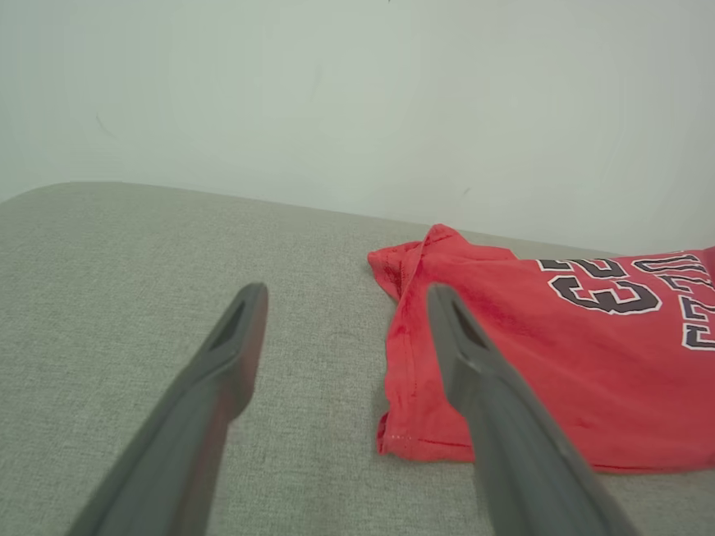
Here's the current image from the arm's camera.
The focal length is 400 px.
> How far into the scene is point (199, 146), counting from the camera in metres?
It's roughly 0.599 m from the lens.
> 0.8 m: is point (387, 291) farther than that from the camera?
no
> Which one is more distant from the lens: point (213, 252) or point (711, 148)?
It would be point (711, 148).
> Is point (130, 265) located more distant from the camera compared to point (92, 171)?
no
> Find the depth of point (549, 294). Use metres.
0.313 m, roughly.
